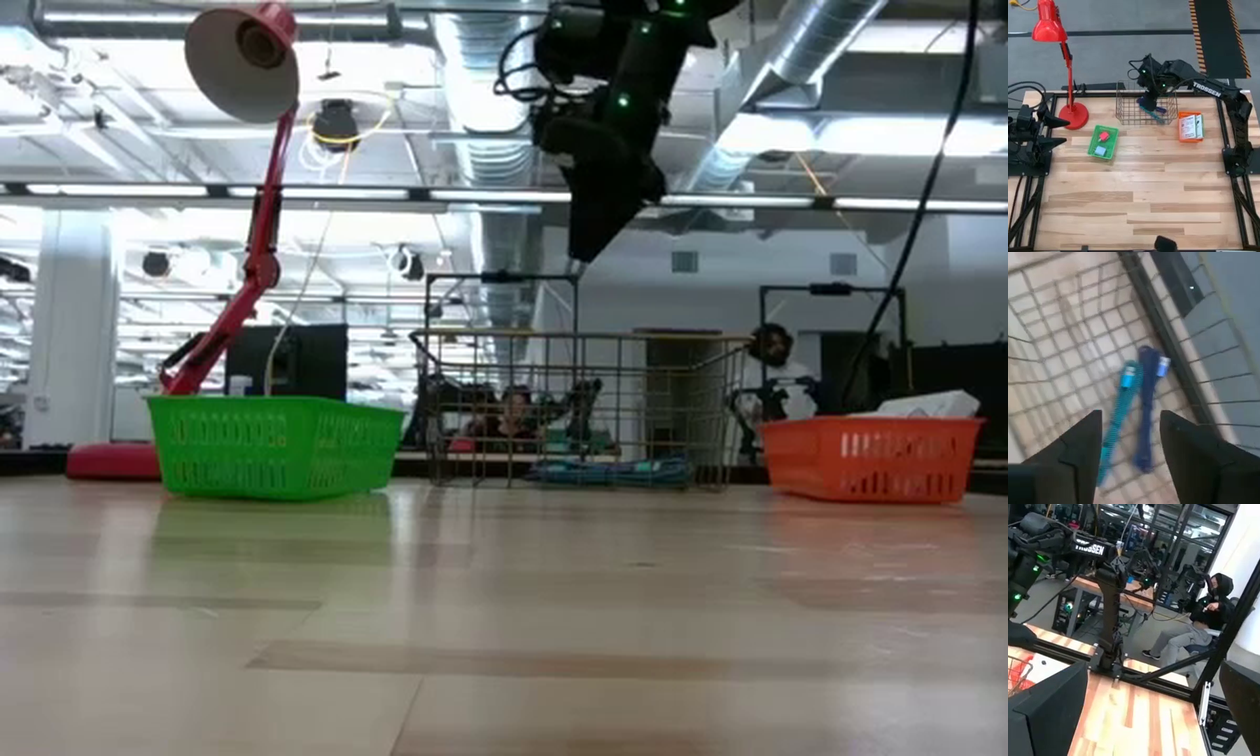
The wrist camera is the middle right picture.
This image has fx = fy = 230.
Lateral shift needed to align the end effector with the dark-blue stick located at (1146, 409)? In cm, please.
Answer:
4 cm right
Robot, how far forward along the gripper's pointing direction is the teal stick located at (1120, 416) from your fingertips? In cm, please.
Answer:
17 cm
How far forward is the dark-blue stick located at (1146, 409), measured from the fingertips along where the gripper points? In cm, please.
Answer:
18 cm
